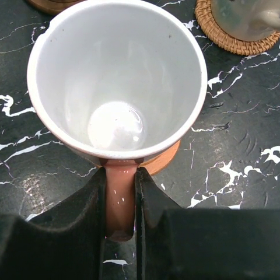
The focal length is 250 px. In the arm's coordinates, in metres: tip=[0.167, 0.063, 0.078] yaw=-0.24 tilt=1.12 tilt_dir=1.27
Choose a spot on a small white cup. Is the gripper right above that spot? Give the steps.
Small white cup: at (117, 76)
Where the gripper would land: (121, 172)
Error right in the image ≈ -0.004 m
Error up in the image ≈ 0.059 m
Image right, in the arm's axes = (cos(yaw), sin(yaw)) = (cos(-0.24), sin(-0.24)) = (0.971, -0.238)
Image up, in the arm's axes = (-sin(yaw), cos(yaw)) = (0.238, 0.971)
Move = error right · image right + error up · image up = -0.004 · (0.971, -0.238) + 0.059 · (0.238, 0.971) = (0.010, 0.058) m
Target = tip + move = (0.167, 0.063) + (0.010, 0.058) = (0.177, 0.121) m
Length of the move = √(0.010² + 0.058²) = 0.059 m
Lined up (within 0.02 m)? 0.059 ≥ 0.02, so no
